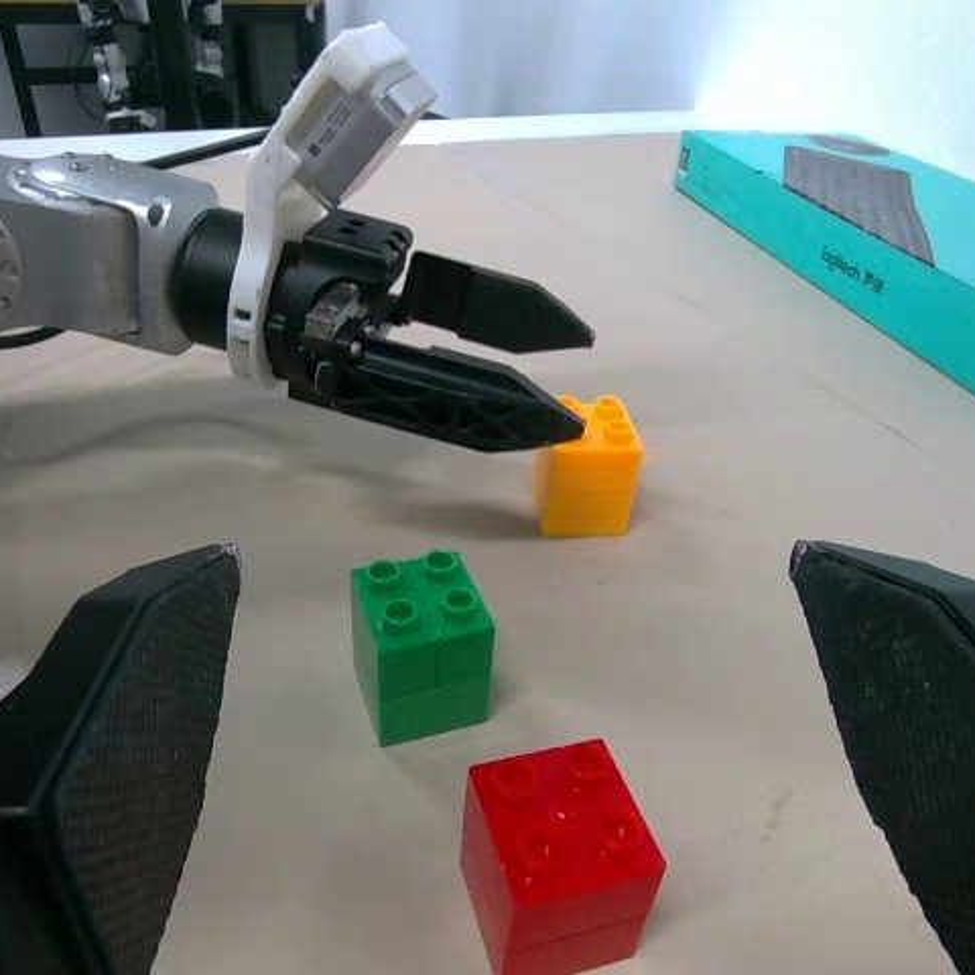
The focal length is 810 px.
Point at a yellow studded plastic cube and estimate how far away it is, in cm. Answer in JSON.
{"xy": [583, 478], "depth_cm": 26.3}
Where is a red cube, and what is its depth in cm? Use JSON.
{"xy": [561, 862], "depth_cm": 14.2}
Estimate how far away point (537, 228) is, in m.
0.55
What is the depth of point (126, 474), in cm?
29.6
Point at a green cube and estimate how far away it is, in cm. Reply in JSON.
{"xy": [458, 610], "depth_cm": 19.2}
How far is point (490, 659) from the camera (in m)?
0.20
